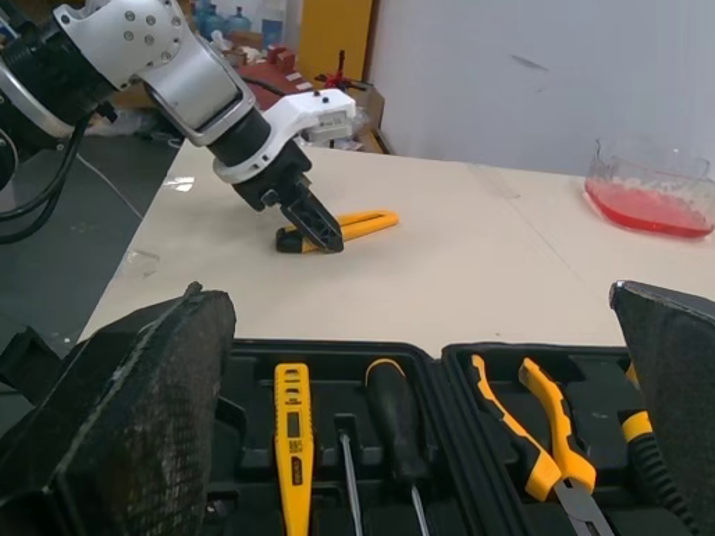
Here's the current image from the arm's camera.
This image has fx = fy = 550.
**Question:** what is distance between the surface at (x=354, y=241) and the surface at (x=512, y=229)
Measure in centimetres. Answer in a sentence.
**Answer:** Taking depth into account, the surface at (x=354, y=241) and the surface at (x=512, y=229) are 19.5 centimetres apart.

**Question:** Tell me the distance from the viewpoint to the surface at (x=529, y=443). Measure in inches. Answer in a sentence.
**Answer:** The distance between the lens and the surface at (x=529, y=443) is 10.5 inches.

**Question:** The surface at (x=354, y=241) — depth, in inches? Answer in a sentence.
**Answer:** In camera coordinates, the surface at (x=354, y=241) has a depth of 19.6 inches.

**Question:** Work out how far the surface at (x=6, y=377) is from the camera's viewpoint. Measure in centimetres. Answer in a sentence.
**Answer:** Measured from the camera, the surface at (x=6, y=377) is 24.1 centimetres away.

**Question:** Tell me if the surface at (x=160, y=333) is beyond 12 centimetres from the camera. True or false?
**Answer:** False

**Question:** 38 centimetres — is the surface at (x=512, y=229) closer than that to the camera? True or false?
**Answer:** False

